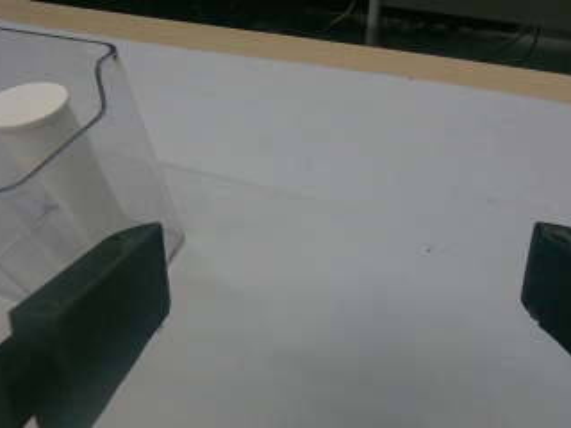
From the look of it, the surface at (352, 343) is 0.162 m from the camera.
From the look of it, the box at (122, 107) is 0.137 m from the camera.
From the look of it, the surface at (446, 387) is 0.147 m from the camera.
From the look of it, the surface at (343, 341) is 0.163 m from the camera.
From the look of it, the surface at (302, 20) is 1.638 m from the camera.
From the look of it, the surface at (404, 63) is 0.364 m from the camera.
In camera coordinates, the surface at (236, 368) has a depth of 0.158 m.
